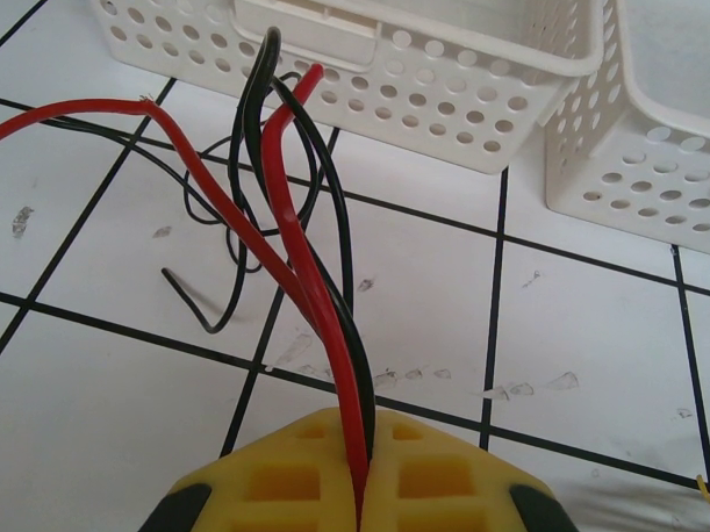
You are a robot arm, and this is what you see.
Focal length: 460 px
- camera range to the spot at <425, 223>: 0.239 metres.
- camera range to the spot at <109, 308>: 0.194 metres.
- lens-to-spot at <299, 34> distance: 0.208 metres.
